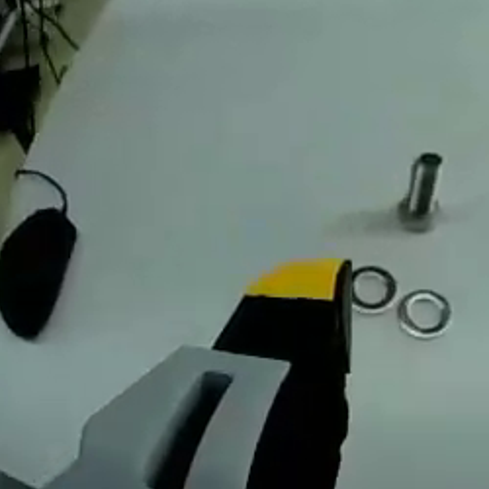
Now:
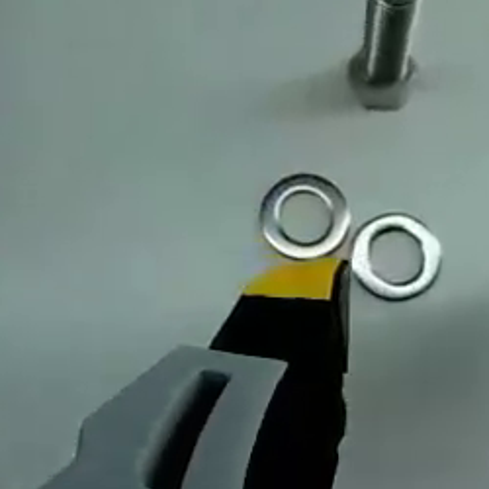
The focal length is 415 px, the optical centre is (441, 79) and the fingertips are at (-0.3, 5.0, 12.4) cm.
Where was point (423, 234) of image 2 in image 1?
[444, 304]
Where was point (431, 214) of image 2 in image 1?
[451, 292]
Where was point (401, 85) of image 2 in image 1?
[431, 216]
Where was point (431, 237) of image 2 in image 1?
[449, 306]
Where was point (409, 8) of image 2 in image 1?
[435, 174]
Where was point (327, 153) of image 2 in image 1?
[384, 256]
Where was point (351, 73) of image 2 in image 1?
[398, 210]
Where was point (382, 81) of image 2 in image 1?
[419, 214]
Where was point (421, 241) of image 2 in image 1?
[443, 308]
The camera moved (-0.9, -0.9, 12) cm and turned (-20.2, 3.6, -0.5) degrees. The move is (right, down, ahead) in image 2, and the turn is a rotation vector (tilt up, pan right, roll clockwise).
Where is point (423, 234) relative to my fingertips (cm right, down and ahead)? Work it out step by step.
Same point in image 1: (444, 304)
Lens distortion: too large to triangulate
Estimated depth: about 15.7 cm
Right of the camera: about -0.7 cm
Down from the camera: about 6.2 cm
Offset = (right, down, depth) - fingertips = (-0.7, 6.2, 15.7) - (-0.3, 5.0, 12.4) = (-0.4, 1.2, 3.3) cm
Would the fingertips close on that exact spot? no
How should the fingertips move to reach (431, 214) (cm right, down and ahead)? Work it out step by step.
Same point in image 1: (451, 292)
Lens distortion: too large to triangulate
Estimated depth: about 16.4 cm
Right of the camera: about -0.4 cm
Down from the camera: about 5.5 cm
Offset = (right, down, depth) - fingertips = (-0.4, 5.5, 16.4) - (-0.3, 5.0, 12.4) = (-0.1, 0.5, 4.0) cm
Would the fingertips close on that exact spot? no
